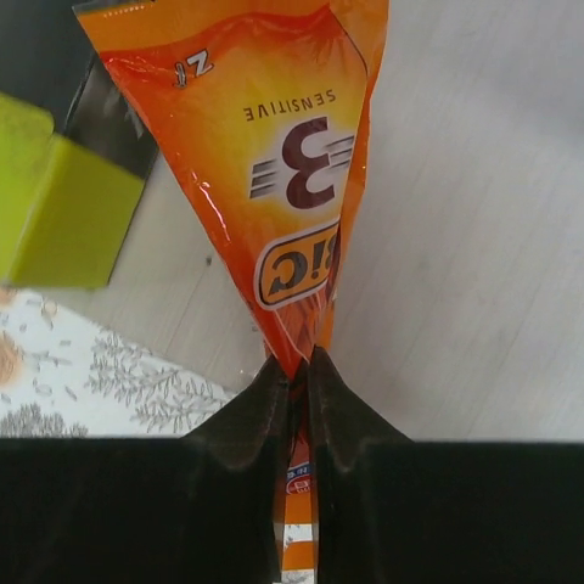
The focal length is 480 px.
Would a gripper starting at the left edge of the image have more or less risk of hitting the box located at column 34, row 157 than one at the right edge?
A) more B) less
A
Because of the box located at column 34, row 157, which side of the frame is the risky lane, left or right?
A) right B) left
B
